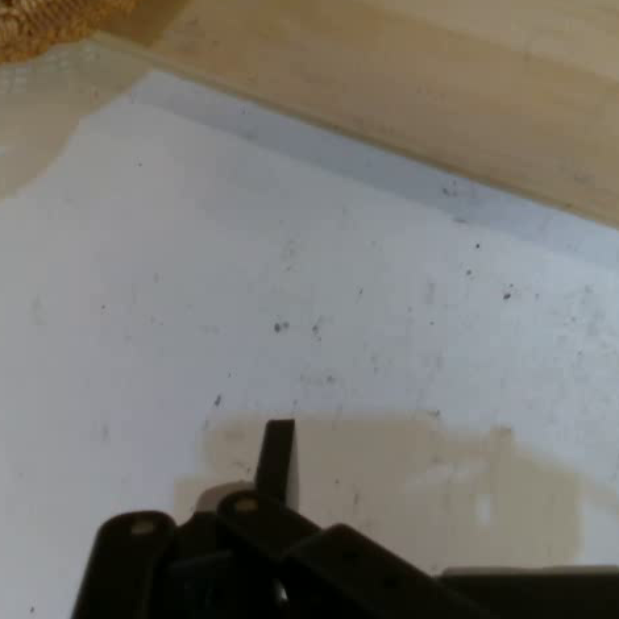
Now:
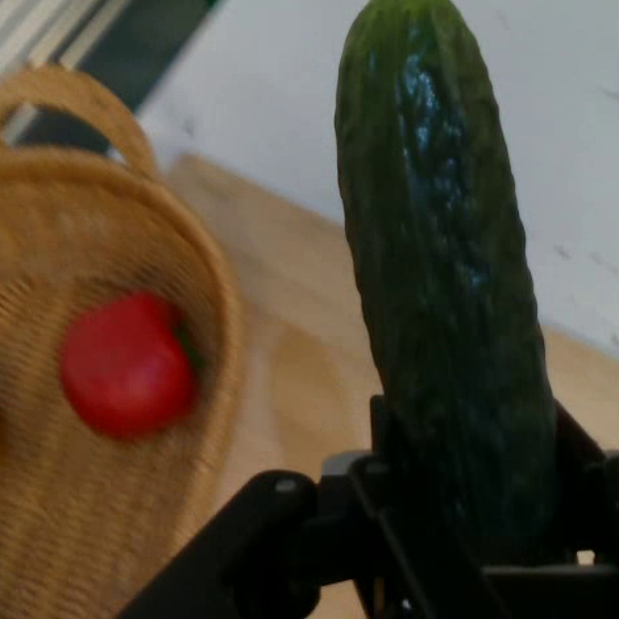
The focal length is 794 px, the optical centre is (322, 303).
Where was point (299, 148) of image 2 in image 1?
out of view
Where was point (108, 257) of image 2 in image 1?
out of view
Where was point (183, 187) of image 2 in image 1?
out of view
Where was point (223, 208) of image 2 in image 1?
out of view
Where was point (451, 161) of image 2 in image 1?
out of view
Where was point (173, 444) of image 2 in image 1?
out of view
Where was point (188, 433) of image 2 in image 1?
out of view
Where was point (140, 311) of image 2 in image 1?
out of view
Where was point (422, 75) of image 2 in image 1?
out of view
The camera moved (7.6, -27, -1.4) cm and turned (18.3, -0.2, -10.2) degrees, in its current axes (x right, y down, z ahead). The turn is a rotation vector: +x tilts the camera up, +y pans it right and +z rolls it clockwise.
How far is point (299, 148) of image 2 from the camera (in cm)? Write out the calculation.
Match in image 1: out of view, so can't triangulate
Estimated depth: about 53.5 cm
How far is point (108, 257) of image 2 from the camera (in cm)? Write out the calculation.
Match in image 1: out of view, so can't triangulate
Estimated depth: about 47.8 cm
